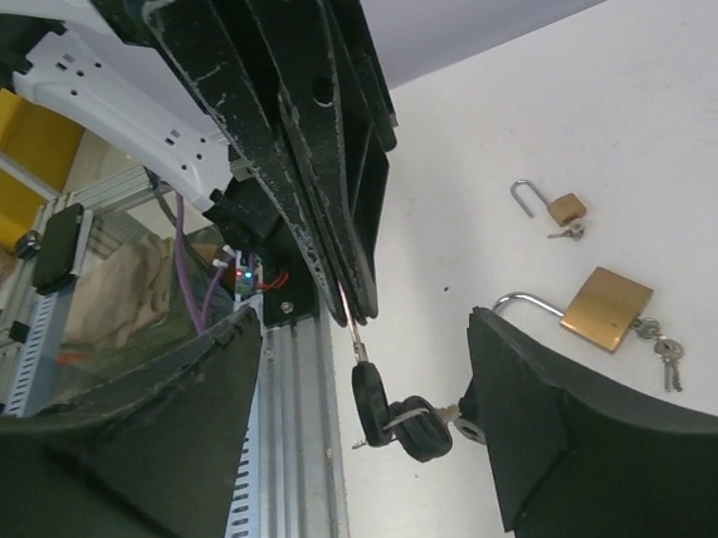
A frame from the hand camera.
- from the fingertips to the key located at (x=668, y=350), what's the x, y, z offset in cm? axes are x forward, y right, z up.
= [24.7, 24.5, -5.7]
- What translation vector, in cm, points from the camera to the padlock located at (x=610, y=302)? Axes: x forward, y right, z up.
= [42.1, 20.8, -3.8]
